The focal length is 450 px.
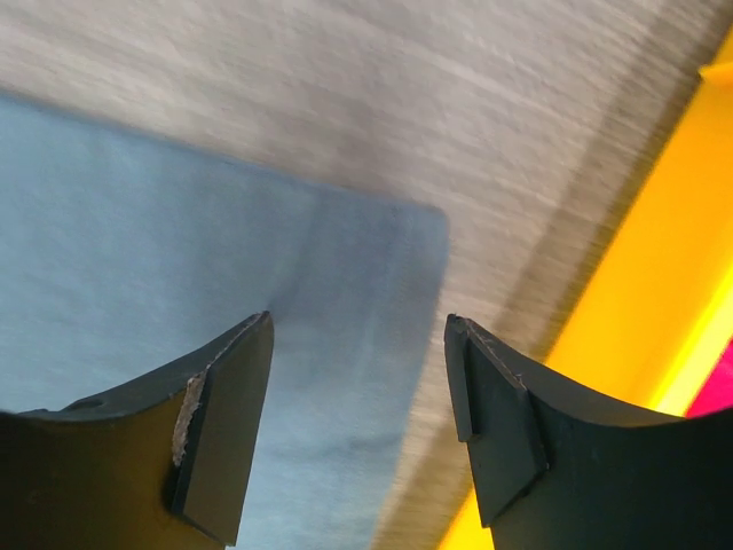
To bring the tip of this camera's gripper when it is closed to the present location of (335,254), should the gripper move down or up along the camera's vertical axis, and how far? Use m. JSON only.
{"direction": "up", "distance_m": 0.025}

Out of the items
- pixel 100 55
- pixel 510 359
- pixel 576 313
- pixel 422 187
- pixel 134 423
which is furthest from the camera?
pixel 576 313

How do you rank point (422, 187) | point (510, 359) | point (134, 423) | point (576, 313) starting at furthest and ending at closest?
1. point (576, 313)
2. point (422, 187)
3. point (510, 359)
4. point (134, 423)

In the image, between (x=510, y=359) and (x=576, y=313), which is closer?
(x=510, y=359)

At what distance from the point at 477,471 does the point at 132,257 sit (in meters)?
0.121

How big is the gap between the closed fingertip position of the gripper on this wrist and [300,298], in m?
0.025

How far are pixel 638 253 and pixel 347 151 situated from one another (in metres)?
0.112

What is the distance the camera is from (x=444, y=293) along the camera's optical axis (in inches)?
6.77

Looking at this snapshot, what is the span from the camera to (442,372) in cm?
18.2

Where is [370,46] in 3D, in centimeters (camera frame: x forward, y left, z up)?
(14.2, -0.1, 7.3)

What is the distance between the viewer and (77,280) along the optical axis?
0.140 meters

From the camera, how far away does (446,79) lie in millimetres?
150

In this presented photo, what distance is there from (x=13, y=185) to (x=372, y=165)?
0.108 meters

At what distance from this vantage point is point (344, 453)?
0.180 metres

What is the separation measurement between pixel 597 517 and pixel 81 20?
6.44 inches

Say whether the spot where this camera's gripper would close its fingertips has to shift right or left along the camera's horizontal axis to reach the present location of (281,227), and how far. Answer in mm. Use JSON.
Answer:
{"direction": "left", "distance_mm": 26}

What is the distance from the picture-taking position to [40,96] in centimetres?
12.5

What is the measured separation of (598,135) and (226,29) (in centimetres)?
13.6

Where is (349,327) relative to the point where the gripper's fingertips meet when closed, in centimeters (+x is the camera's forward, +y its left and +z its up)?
(1.7, 0.4, -0.1)

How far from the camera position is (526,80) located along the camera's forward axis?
6.18 inches

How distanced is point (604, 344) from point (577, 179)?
6.3 centimetres

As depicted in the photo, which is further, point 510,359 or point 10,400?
point 10,400

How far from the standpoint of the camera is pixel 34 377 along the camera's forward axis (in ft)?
0.475

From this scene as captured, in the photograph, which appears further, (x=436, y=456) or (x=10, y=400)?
(x=436, y=456)

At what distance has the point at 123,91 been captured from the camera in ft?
0.424

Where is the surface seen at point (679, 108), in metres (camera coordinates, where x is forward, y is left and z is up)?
(0.175, -0.123, 0.065)

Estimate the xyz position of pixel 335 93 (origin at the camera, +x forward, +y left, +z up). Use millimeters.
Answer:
(143, 11, 58)
